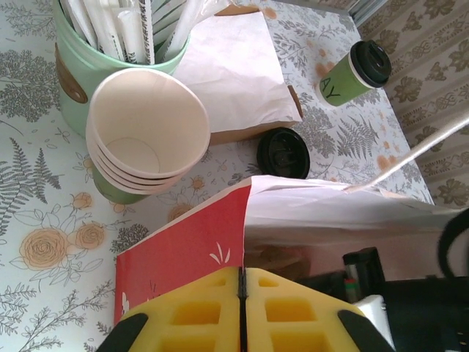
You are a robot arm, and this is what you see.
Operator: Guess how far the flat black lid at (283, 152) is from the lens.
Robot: 45.0 cm.
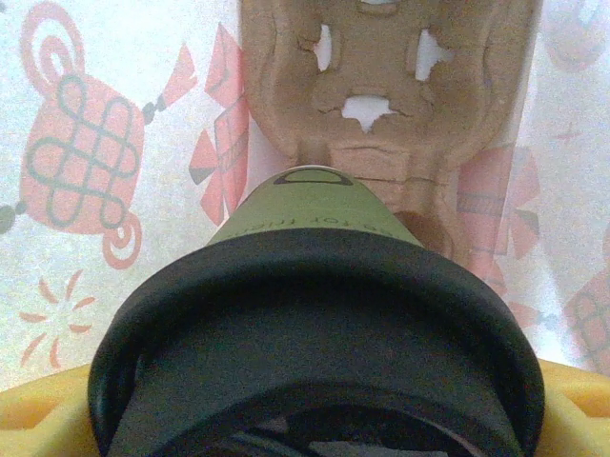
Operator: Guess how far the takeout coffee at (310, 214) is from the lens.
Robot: 7.7 cm.
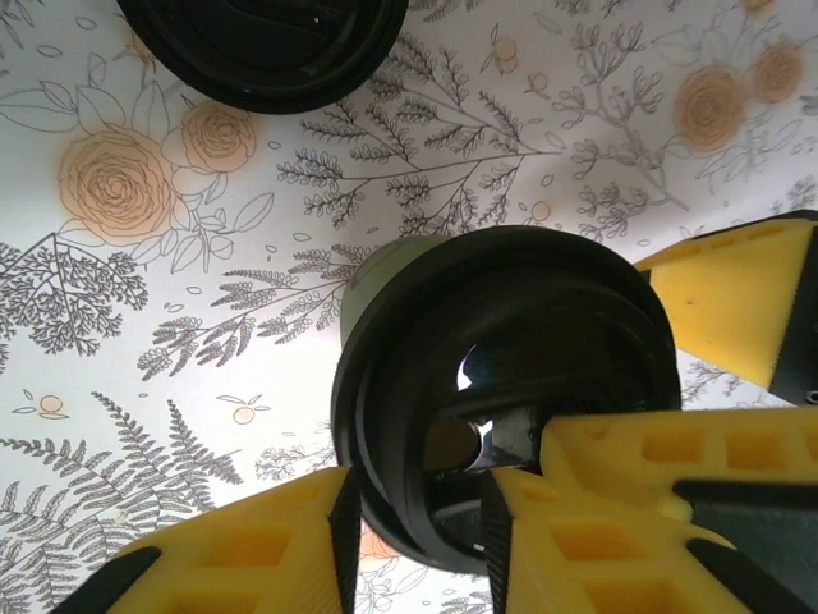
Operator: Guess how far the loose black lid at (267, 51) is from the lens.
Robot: 17.1 cm.
